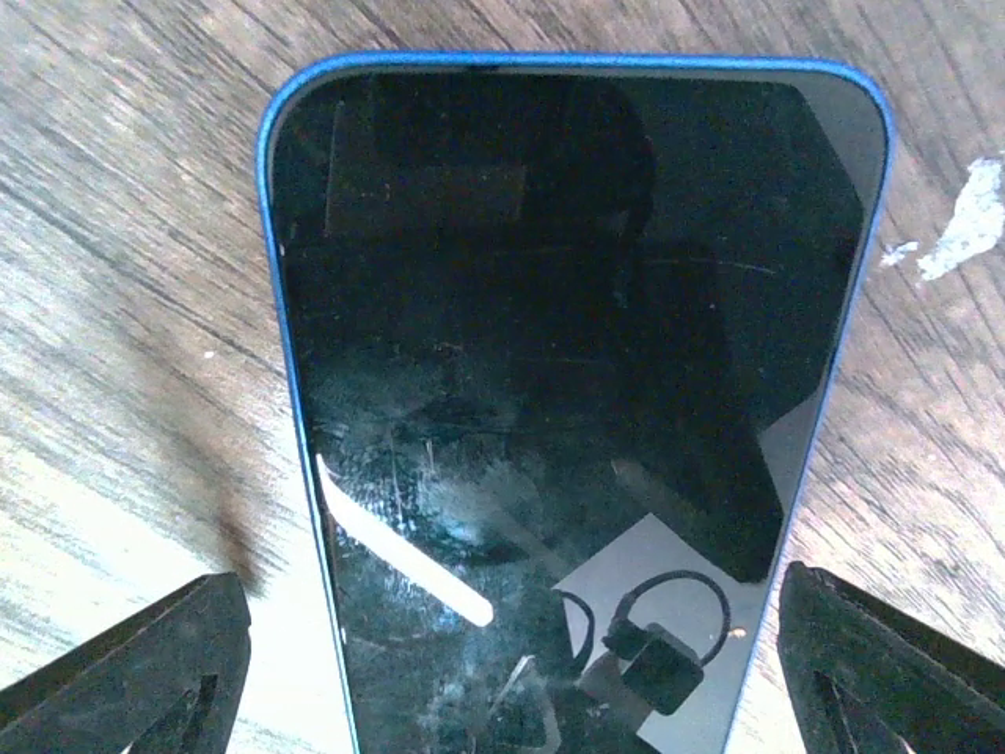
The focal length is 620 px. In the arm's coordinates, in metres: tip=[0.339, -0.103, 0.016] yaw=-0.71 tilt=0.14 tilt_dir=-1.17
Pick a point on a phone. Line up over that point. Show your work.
Phone: at (567, 275)
Going straight down, the gripper lands at: (512, 605)
Error right in the image ≈ 0.007 m
Error up in the image ≈ 0.052 m
Image right, in the arm's axes = (cos(yaw), sin(yaw)) = (cos(-0.71), sin(-0.71)) = (0.758, -0.652)
Image up, in the arm's axes = (-sin(yaw), cos(yaw)) = (0.652, 0.758)
Move = error right × image right + error up × image up = 0.007 × (0.758, -0.652) + 0.052 × (0.652, 0.758) = (0.039, 0.035) m
Goal = tip + move = (0.339, -0.103) + (0.039, 0.035) = (0.378, -0.068) m
Distance to move = √(0.039² + 0.035²) = 0.052 m
Already lined up (within 0.02 m)? 0.052 ≥ 0.02, so no
